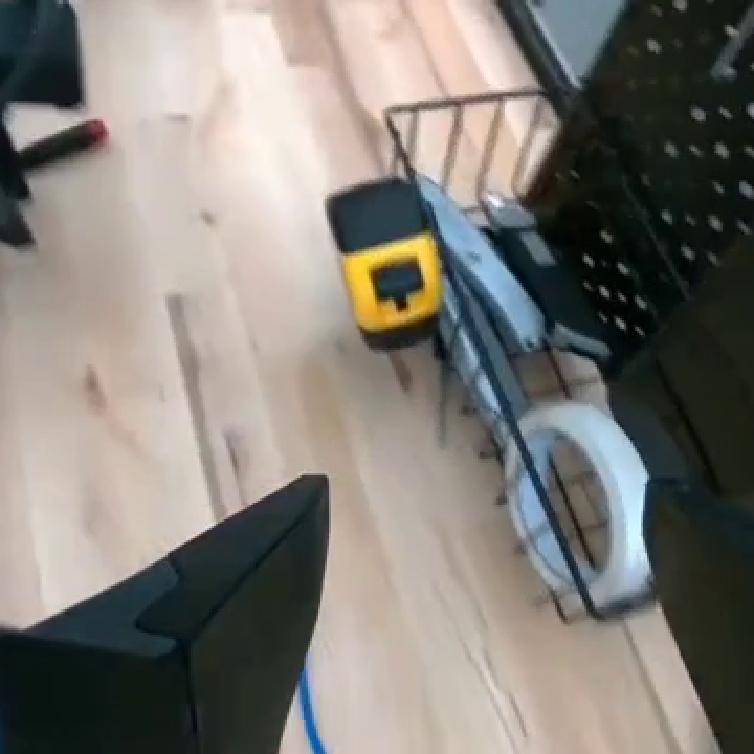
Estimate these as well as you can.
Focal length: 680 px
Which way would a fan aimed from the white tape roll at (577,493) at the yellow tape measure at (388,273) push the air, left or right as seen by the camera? left
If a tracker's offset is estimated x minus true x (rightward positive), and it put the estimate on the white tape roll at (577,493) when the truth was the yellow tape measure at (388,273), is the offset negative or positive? positive
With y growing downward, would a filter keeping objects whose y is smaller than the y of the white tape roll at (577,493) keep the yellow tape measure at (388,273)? yes
